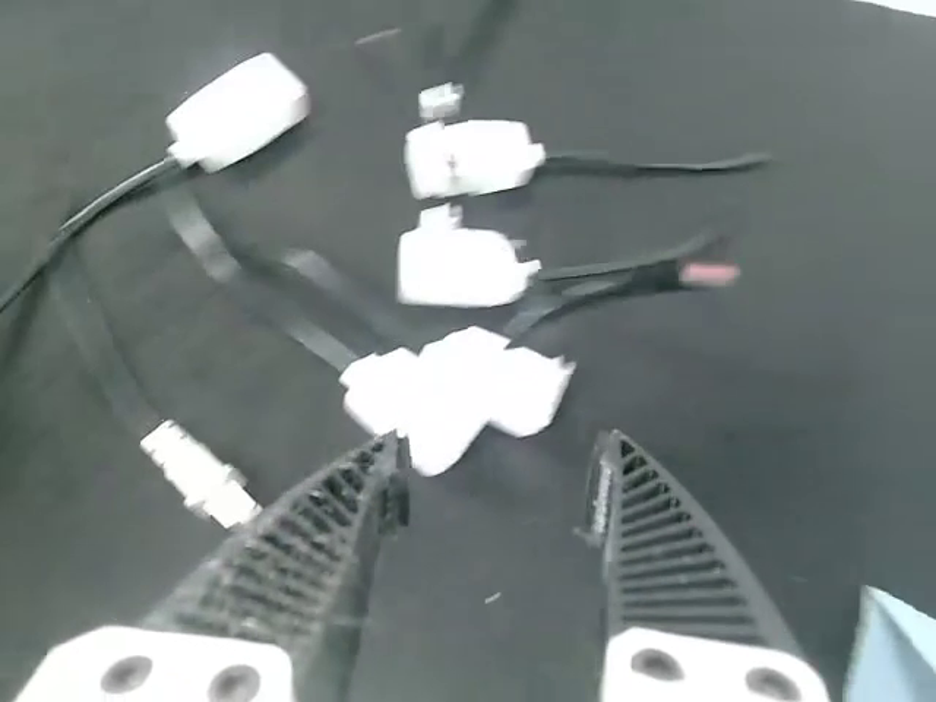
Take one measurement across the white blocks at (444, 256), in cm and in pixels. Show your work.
Real span ≈ 5.7 cm
Edges: (397, 256), (518, 256)
Span in the image = 518 − 397 = 121 px
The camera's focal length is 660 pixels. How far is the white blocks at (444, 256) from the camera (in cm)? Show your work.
Distance = focal length × real span ÷ span in the image = 660 × 5.7 ÷ 121 = 31.1 cm
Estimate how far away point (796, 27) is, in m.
0.373
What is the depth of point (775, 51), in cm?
36.6
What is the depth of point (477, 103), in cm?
33.1
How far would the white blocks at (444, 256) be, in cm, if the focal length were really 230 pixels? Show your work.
Distance = focal length × real span ÷ span in the image = 230 × 5.7 ÷ 121 = 10.8 cm
